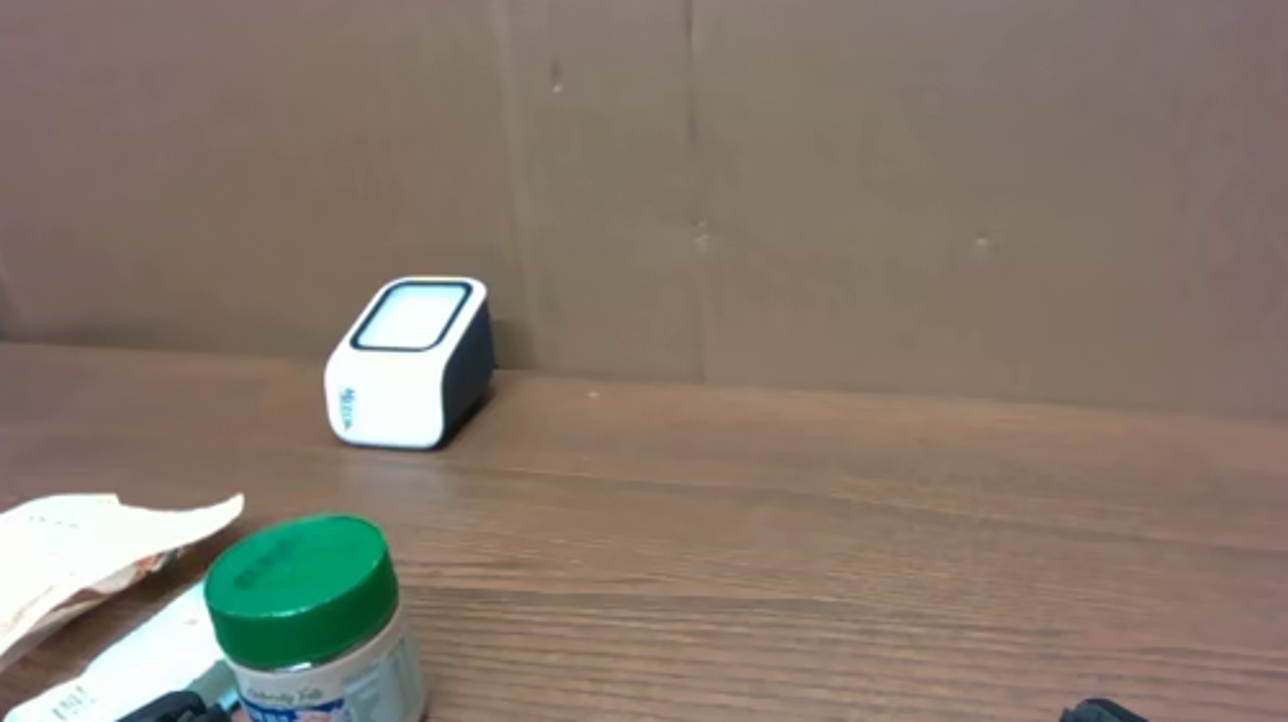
Query: If a pan meant to centre the jar went the right way but far too far, which edge of the view would the jar drift toward, right or left?
A. right
B. left
Result: A. right
Query: At a constant speed, which of the white barcode scanner or the jar would the camera reach later if heading straight for it?
A. the white barcode scanner
B. the jar
Result: A. the white barcode scanner
Query: Is the white barcode scanner's pixel x-coordinate less than half the image width?
A. yes
B. no
Result: A. yes
